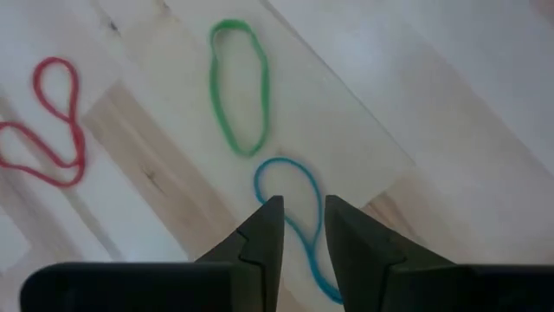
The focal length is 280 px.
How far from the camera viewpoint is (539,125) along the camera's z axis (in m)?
0.136

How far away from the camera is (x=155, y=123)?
0.557ft

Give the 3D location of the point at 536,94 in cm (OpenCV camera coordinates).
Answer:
(12.5, -3.1, 13.5)

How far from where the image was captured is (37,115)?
18.3 cm

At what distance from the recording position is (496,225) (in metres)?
0.142

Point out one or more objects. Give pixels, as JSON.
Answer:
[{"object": "red band", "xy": [79, 142]}, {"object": "blue band", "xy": [294, 220]}, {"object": "green band", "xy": [238, 87]}]

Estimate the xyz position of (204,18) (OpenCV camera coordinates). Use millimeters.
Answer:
(-42, -80, 161)

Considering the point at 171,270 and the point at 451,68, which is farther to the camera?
the point at 451,68

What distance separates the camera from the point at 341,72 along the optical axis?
15.0cm

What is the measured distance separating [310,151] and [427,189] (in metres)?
0.064

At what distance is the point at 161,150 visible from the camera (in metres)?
0.170

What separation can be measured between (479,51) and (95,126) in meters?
0.221

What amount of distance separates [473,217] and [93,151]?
0.224 metres

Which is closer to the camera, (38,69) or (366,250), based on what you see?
(366,250)

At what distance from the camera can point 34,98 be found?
183 millimetres

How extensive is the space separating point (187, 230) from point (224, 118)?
0.071m

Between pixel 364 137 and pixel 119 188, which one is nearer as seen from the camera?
pixel 364 137

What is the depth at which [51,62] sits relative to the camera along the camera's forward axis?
0.179 meters
